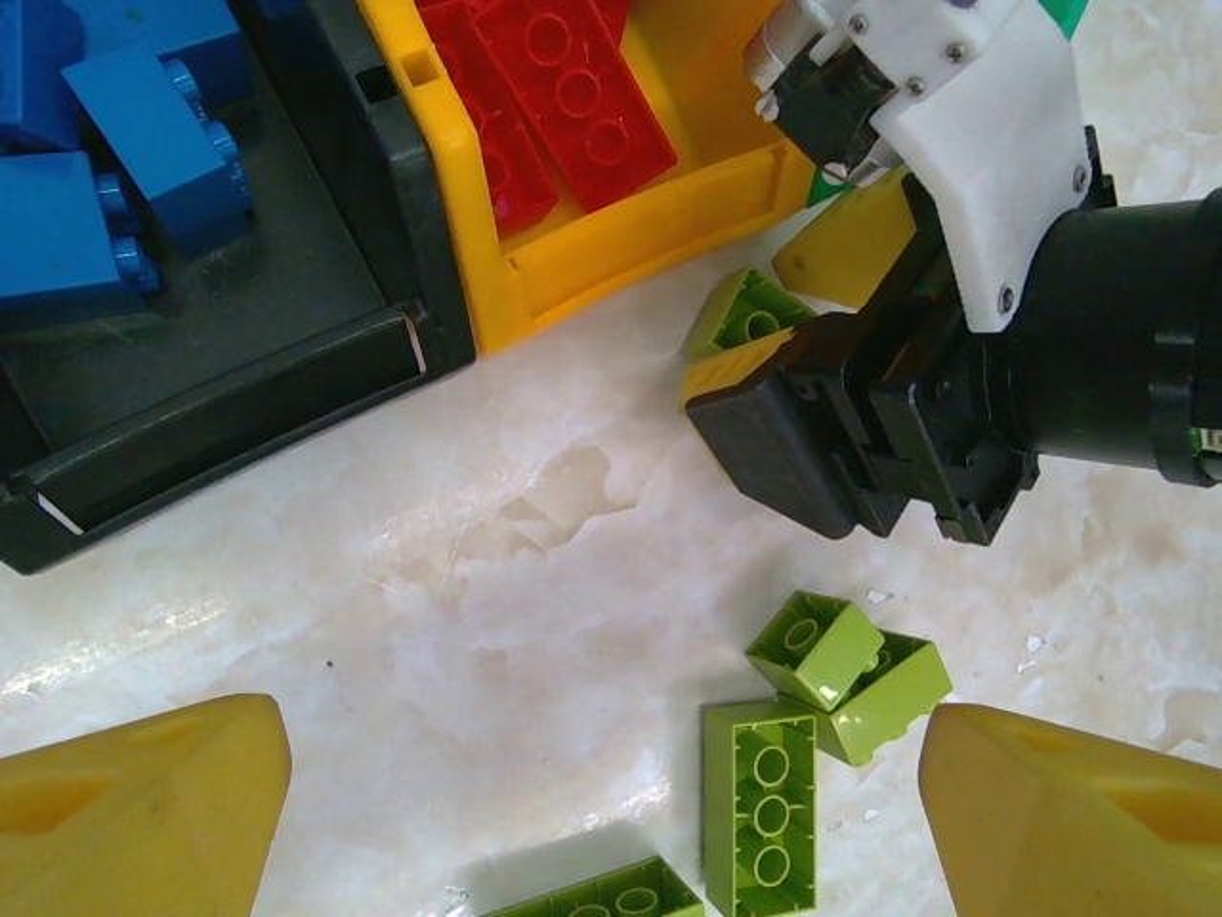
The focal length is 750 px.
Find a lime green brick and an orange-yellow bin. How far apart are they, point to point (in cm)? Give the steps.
Lime green brick: at (760, 755), depth ≈ 24.1 cm
Orange-yellow bin: at (739, 180), depth ≈ 22.1 cm
Gap across the image ≈ 17.8 cm
Depth gap = 24.1 - 22.1 = 2.0 cm
Total distance = √(gap across the image² + depth gap²) = √(17.8² + 2.0²) = 17.9 cm
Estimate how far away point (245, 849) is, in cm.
8.5
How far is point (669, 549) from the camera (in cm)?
25.8
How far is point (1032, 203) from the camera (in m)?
0.156
